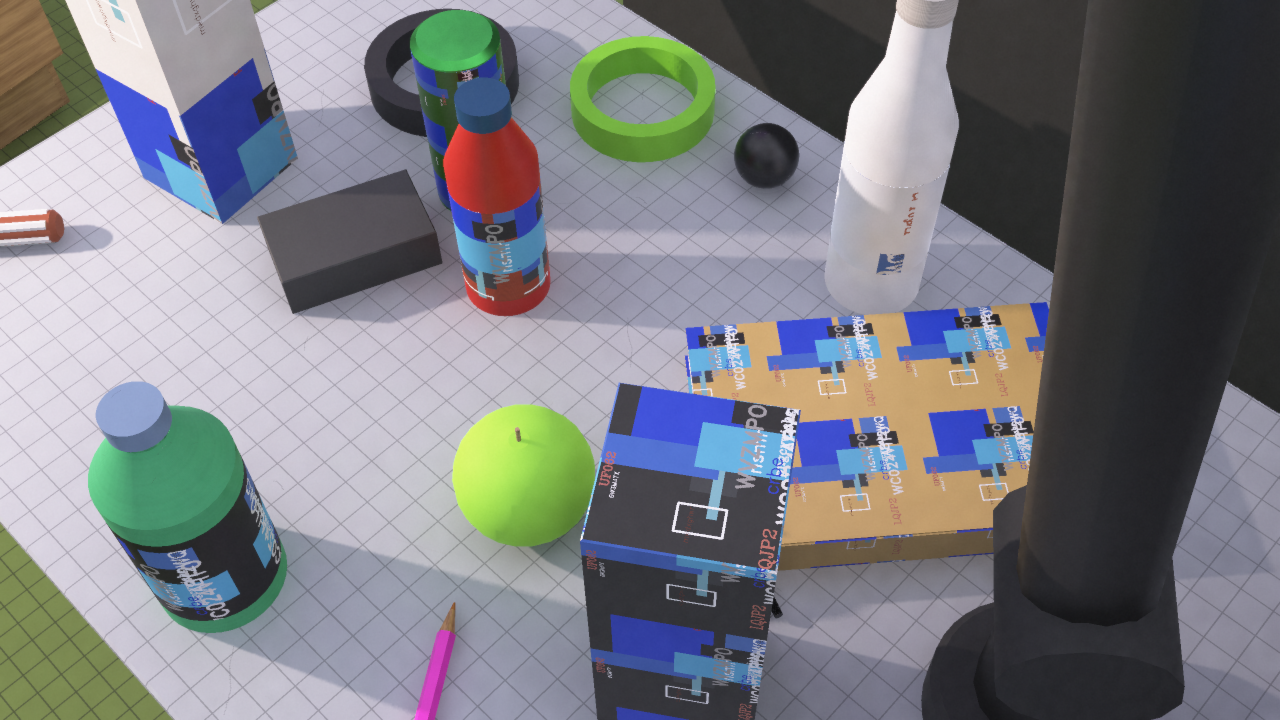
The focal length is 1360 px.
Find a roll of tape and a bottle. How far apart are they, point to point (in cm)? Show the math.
Roll of tape: at (642, 136), depth ≈ 90.3 cm
Bottle: at (496, 202), depth ≈ 76.2 cm
Offset in the image plane ≈ 10.2 cm
Depth offset = 90.3 - 76.2 = 14.1 cm
Distance = sqrt(offset in the image plane^2 + depth offset^2) = sqrt(10.2^2 + 14.1^2) = 17.4 cm
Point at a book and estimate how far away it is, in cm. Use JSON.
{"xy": [889, 423], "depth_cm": 76.2}
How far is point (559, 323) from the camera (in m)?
0.842
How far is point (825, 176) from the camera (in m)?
0.913
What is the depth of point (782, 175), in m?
0.882
